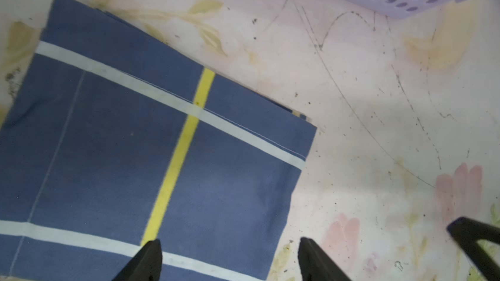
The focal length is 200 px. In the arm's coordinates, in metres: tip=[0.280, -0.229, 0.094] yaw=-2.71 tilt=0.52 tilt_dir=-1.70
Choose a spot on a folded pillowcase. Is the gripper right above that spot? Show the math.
Folded pillowcase: at (122, 155)
Going straight down, the gripper lands at: (205, 202)
Gap right in the picture ~ -0.058 m
Gap up in the picture ~ 0.039 m
Picture right, in the arm's axes = (cos(yaw), sin(yaw)) = (cos(-2.71), sin(-2.71)) = (-0.908, -0.418)
Picture up, in the arm's axes = (-sin(yaw), cos(yaw)) = (0.418, -0.908)
Move = gap right * picture right + gap up * picture up = -0.058 * (-0.908, -0.418) + 0.039 * (0.418, -0.908) = (0.069, -0.011) m
New position = tip + move = (0.280, -0.229) + (0.069, -0.011) = (0.349, -0.240) m
Length of the move = sqrt(0.069**2 + (-0.011)**2) = 0.070 m
Lined up (within 0.02 m)? 0.070 >= 0.02, so no
